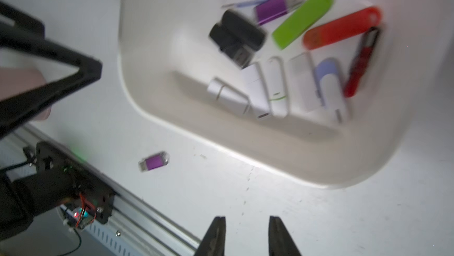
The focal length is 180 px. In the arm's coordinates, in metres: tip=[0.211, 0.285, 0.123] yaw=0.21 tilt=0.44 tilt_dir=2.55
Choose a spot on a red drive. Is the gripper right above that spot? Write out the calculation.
Red drive: pixel (341, 28)
Where the gripper would land: (274, 157)
Offset right in the picture: about 0.058 m
Offset up in the picture: about 0.123 m
Picture right, in the arm's axes = (cos(yaw), sin(yaw)) = (cos(0.21), sin(0.21)) = (0.978, 0.208)
Picture up, in the arm's axes = (-sin(yaw), cos(yaw)) = (-0.208, 0.978)
Move = offset right * picture right + offset up * picture up = 0.058 * (0.978, 0.208) + 0.123 * (-0.208, 0.978) = (0.031, 0.132) m
Goal = tip + move = (0.211, 0.285) + (0.031, 0.132) = (0.242, 0.417) m
Length of the move = sqrt(0.031^2 + 0.132^2) = 0.136 m
Lined up (within 0.02 m)? 0.136 >= 0.02, so no
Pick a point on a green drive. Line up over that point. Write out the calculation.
Green drive: pixel (303, 18)
Where the gripper would land: (274, 157)
Offset right in the picture: about 0.025 m
Offset up in the picture: about 0.134 m
Picture right, in the arm's axes = (cos(yaw), sin(yaw)) = (cos(0.21), sin(0.21)) = (0.978, 0.208)
Picture up, in the arm's axes = (-sin(yaw), cos(yaw)) = (-0.208, 0.978)
Move = offset right * picture right + offset up * picture up = 0.025 * (0.978, 0.208) + 0.134 * (-0.208, 0.978) = (-0.003, 0.136) m
Goal = tip + move = (0.211, 0.285) + (-0.003, 0.136) = (0.208, 0.421) m
Length of the move = sqrt((-0.003)^2 + 0.136^2) = 0.136 m
Already lined up (within 0.02 m)? 0.136 >= 0.02, so no
